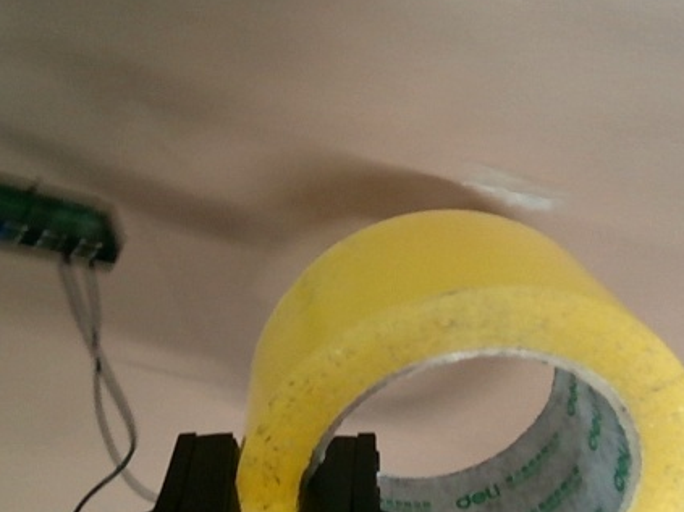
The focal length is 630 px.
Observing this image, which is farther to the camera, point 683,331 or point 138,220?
point 683,331

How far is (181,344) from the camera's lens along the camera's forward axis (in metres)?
0.237

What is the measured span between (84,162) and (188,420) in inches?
4.59

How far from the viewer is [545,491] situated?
0.177 metres

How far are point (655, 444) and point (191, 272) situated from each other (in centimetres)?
15.1

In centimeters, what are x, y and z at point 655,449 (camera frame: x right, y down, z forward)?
(6.9, 4.3, 14.1)

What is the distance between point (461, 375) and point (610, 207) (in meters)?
0.084

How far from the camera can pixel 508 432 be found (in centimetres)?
26.2

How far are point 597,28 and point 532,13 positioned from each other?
20mm

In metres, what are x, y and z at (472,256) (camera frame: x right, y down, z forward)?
(0.028, 0.000, 0.136)

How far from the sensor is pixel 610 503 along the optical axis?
15.4 centimetres

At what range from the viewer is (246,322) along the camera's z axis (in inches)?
9.15

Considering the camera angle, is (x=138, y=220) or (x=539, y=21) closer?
(x=539, y=21)

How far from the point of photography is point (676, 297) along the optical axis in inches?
9.10

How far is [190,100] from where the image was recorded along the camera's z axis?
189 mm

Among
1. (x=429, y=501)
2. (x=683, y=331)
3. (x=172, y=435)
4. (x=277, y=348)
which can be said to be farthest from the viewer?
(x=172, y=435)

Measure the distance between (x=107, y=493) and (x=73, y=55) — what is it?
197 mm

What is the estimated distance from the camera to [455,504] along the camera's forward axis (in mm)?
196

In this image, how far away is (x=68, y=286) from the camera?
22.3 cm

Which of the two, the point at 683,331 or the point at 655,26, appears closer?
the point at 655,26

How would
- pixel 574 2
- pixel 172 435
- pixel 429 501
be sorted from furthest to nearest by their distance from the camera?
pixel 172 435
pixel 429 501
pixel 574 2

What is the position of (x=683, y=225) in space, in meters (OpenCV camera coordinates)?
(0.115, -0.010, 0.216)

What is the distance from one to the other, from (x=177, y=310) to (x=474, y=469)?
0.385 feet
